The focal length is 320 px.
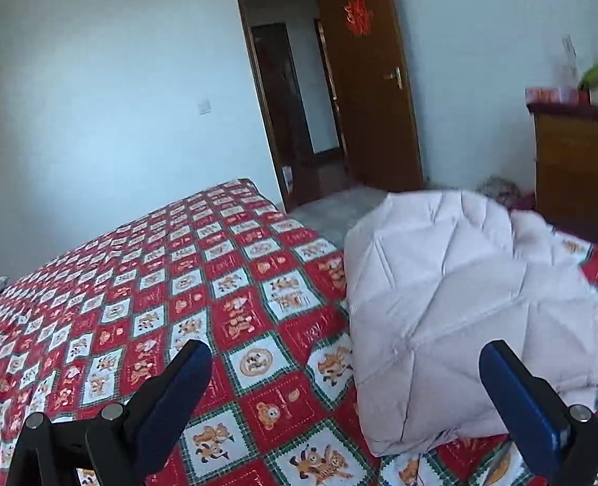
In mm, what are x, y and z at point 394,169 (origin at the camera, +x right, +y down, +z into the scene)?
(759, -596, 2487)

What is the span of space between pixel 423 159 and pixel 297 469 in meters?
2.37

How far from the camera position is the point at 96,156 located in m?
2.04

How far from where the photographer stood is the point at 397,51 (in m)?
1.86

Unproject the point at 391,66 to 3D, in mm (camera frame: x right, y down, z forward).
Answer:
(621, -1270, 1997)

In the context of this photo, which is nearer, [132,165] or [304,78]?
[132,165]

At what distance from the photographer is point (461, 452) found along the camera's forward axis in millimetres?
210

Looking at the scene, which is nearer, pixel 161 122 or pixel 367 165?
pixel 161 122

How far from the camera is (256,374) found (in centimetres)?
40.5

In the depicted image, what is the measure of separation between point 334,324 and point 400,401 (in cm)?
22.8

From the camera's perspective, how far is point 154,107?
83.39 inches

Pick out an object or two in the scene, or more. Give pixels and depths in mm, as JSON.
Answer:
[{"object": "pale pink quilted garment", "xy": [467, 308], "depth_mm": 239}, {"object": "open brown wooden door", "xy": [373, 87], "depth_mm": 2292}, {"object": "bedspread", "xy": [142, 308], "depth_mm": 648}]

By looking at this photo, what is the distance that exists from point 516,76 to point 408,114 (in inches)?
35.05

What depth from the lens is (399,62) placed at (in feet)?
6.25

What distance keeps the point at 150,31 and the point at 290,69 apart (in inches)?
92.20

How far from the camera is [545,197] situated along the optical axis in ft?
2.92

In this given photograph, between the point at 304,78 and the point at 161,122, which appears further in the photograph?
the point at 304,78

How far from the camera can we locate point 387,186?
268.2 centimetres
